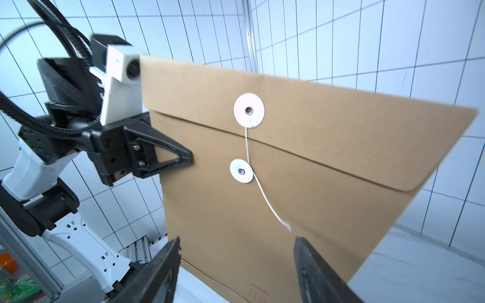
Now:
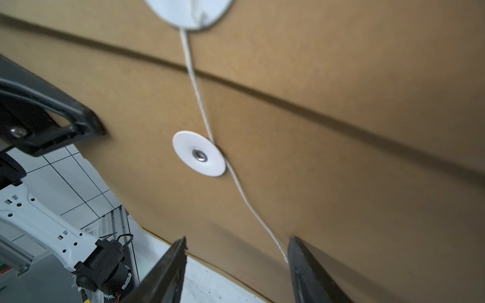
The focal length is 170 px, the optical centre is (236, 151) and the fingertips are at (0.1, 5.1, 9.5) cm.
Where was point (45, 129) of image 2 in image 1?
[153, 163]
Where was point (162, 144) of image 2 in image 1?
[223, 167]
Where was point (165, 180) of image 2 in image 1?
[213, 193]
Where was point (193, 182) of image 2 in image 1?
[233, 190]
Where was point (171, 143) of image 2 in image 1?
[228, 166]
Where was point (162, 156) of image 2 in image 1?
[220, 175]
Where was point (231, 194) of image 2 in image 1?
[255, 195]
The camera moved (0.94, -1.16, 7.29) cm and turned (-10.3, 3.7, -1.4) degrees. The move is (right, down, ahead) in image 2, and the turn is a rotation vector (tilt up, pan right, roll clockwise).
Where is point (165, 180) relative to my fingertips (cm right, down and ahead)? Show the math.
Match in image 1: (213, 193)
Lens distortion: small
Without the rotation = (213, 193) rotated by (10.3, -3.7, 1.4) degrees = (202, 161)
Shift in x = 202 - 165 = 37 px
Pixels from centre = 202 - 236 = -34 px
Depth = (focal length * move right - pixels from centre * move ahead) / shift = (170 * 0.94 - (-34) * 7.29) / 37 = (159.8 - (-247.86)) / 37 = 407.66 / 37 = 11.0 cm
Right of the camera = (x - centre x) * depth / focal length = (165 - 236) * 11.0 / 170 = -4.6 cm
Down from the camera = (y - centre y) * depth / focal length = (180 - 151) * 11.0 / 170 = 1.9 cm
Offset = (right, down, depth) - fingertips = (-4.6, 1.9, 11.0) - (0.1, 5.1, 9.5) = (-4.7, -3.2, 1.5) cm
Between the fingers? no
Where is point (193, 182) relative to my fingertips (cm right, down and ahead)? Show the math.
Match in image 1: (233, 190)
Lens distortion: small
Without the rotation = (233, 190) rotated by (10.3, -3.7, 1.4) degrees = (222, 159)
Shift in x = 222 - 193 = 29 px
Pixels from centre = 222 - 236 = -14 px
Depth = (focal length * move right - pixels from centre * move ahead) / shift = (170 * 0.94 - (-14) * 7.29) / 29 = (159.8 - (-102.06)) / 29 = 261.86 / 29 = 9.0 cm
Right of the camera = (x - centre x) * depth / focal length = (193 - 236) * 9.0 / 170 = -2.3 cm
Down from the camera = (y - centre y) * depth / focal length = (182 - 151) * 9.0 / 170 = 1.6 cm
Offset = (right, down, depth) - fingertips = (-2.3, 1.6, 9.0) - (0.1, 5.1, 9.5) = (-2.4, -3.5, -0.5) cm
Between the fingers? no
